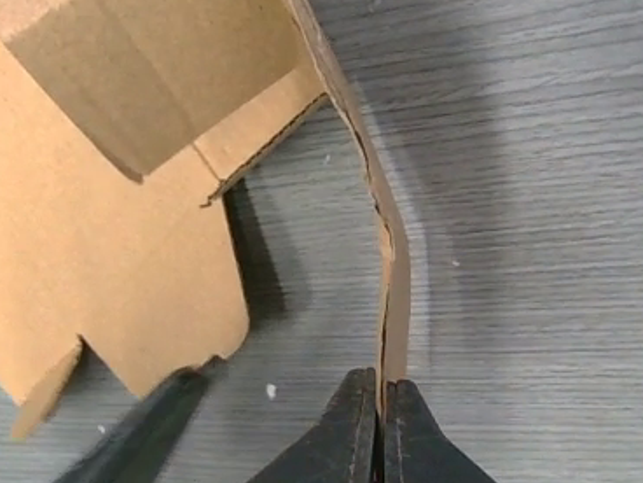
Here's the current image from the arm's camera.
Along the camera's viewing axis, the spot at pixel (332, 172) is twenty-two centimetres out.
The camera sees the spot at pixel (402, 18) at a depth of twenty-one centimetres.
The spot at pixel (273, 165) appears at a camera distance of twenty-three centimetres.
